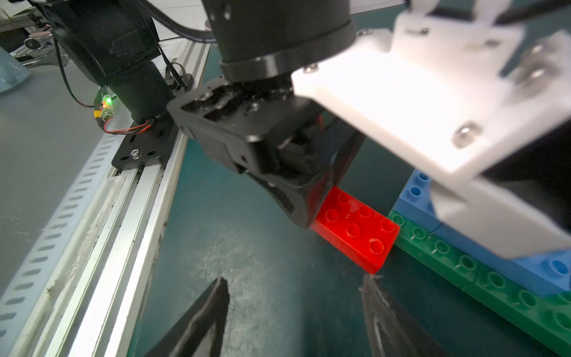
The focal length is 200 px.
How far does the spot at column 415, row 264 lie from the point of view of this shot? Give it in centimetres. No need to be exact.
I'd estimate 17cm.

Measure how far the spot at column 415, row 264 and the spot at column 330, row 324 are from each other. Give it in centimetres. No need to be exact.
Estimated: 8cm.

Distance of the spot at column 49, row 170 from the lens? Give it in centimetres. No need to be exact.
28cm.

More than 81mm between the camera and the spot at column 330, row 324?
yes

